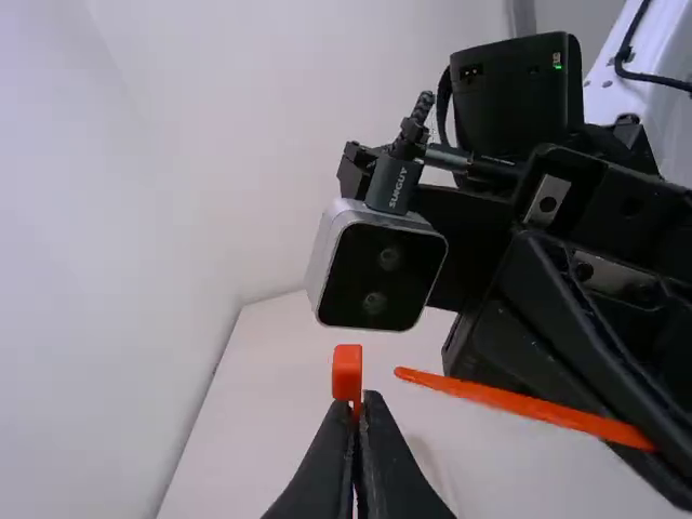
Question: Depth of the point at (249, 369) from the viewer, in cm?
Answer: about 83.8 cm

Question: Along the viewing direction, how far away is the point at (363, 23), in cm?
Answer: about 83.4 cm

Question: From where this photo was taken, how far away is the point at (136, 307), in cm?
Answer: about 71.1 cm

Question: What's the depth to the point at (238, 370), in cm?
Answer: about 84.5 cm

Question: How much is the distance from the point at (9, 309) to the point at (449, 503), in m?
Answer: about 0.545 m

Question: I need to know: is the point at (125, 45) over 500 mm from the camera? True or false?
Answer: true

